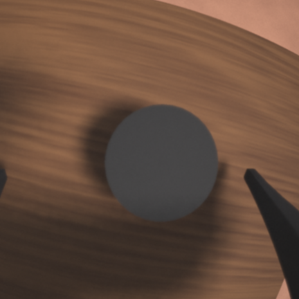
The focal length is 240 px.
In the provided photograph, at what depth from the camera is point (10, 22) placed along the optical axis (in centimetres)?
10.6

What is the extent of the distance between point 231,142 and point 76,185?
8.2 cm

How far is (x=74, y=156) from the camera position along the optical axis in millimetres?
111

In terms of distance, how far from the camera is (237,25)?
0.436 feet

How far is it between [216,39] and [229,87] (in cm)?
2.8

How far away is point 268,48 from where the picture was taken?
5.28 inches

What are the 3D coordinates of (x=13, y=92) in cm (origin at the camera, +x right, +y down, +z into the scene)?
(-6.7, -2.9, 10.6)

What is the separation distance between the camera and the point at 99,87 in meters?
0.114

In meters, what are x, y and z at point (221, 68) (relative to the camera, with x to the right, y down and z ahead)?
(0.041, -0.044, 0.127)

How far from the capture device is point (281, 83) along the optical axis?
5.29 inches

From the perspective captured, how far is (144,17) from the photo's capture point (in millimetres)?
120

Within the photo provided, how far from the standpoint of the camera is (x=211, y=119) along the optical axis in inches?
4.88

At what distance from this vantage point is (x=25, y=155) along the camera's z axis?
0.106 m

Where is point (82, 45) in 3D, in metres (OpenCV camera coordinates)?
(-0.032, -0.053, 0.113)

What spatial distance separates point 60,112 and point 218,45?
9.4 centimetres
